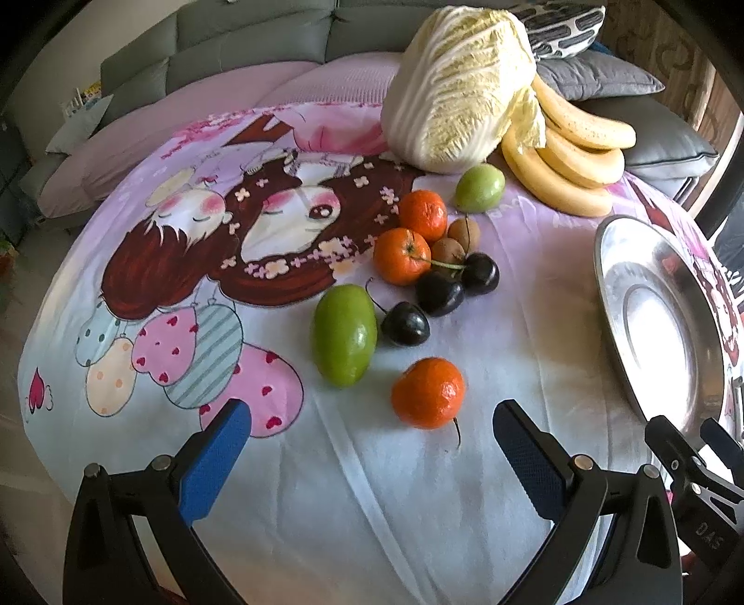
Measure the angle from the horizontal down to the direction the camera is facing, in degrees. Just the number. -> 59
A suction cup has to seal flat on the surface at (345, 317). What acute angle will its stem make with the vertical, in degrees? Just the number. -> 6
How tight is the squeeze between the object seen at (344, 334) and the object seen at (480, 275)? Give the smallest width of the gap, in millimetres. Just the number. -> 63
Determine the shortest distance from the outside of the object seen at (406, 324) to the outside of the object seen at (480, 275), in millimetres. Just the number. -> 38
